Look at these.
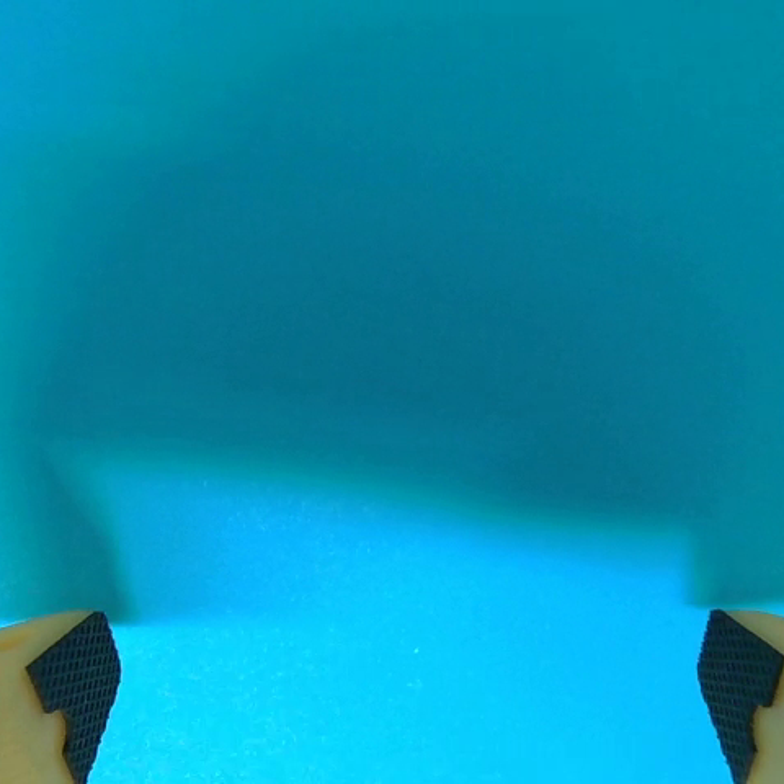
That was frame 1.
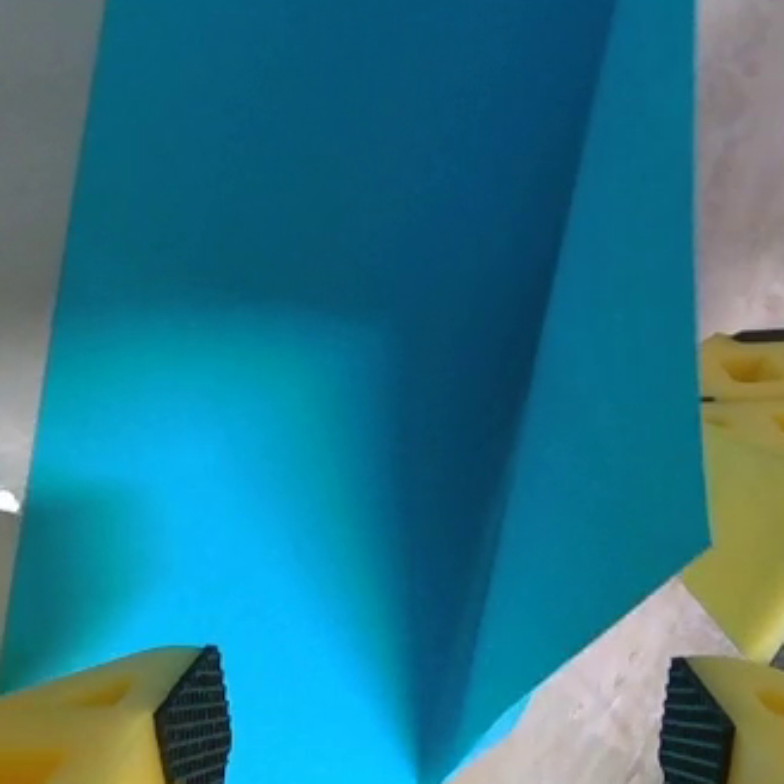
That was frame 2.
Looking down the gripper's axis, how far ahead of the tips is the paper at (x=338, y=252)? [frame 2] 3.7 centimetres.
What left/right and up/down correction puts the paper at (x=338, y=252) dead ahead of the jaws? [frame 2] 1.3 centimetres left, 3.4 centimetres up.
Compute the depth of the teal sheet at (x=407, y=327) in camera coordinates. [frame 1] 8.3 centimetres.
